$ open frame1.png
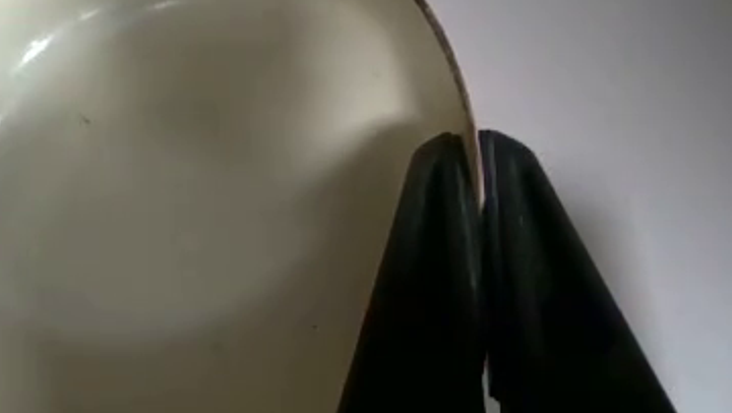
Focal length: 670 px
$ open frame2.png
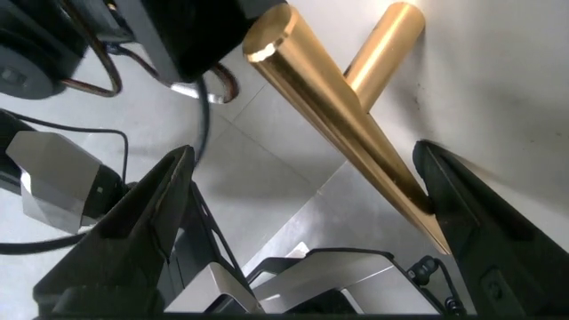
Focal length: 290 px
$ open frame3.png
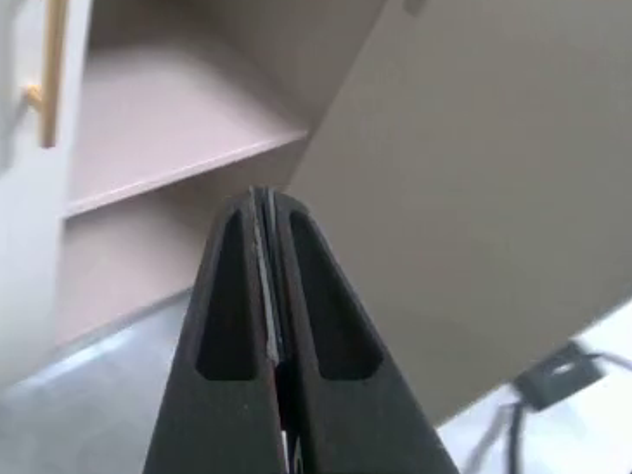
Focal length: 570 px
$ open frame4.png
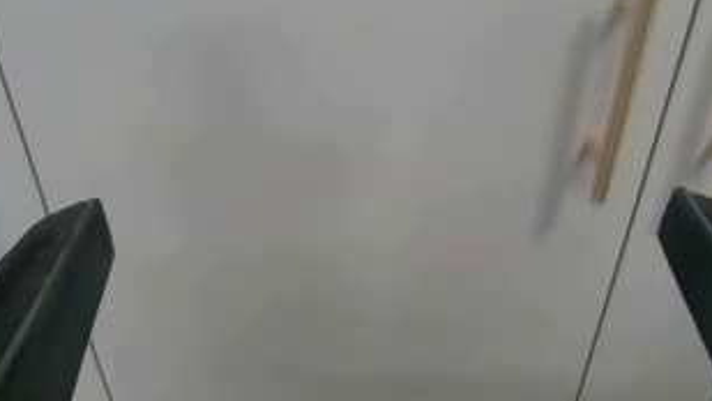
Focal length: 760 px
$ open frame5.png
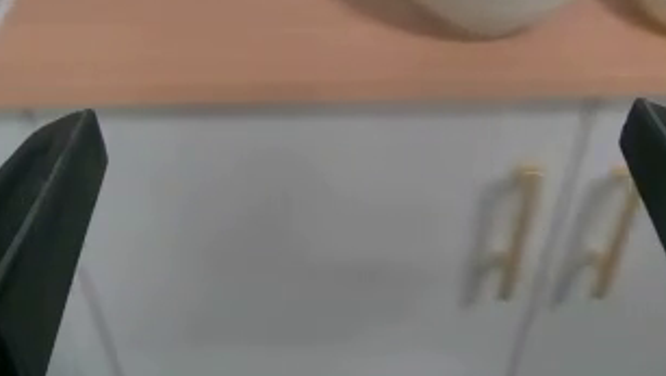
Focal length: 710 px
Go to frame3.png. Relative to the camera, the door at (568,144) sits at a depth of 0.59 m.
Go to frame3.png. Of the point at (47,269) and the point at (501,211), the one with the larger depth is the point at (501,211).
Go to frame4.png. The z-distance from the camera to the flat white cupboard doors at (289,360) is 0.59 m.
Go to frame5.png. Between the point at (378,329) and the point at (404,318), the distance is 0.03 m.
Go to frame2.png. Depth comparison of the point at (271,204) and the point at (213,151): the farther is the point at (271,204).
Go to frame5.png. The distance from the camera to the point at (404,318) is 0.67 m.
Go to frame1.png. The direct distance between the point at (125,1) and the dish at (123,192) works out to 0.05 m.
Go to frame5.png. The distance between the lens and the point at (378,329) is 0.68 m.
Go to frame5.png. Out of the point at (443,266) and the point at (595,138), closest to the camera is the point at (595,138).
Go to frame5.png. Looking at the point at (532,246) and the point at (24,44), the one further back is the point at (532,246).
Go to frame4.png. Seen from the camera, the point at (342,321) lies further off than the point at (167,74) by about 0.14 m.
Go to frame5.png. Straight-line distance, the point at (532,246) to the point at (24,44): 0.43 m.
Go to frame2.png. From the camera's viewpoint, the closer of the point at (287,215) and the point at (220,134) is the point at (220,134).
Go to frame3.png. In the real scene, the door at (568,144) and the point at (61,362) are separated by 0.73 m, point to point.
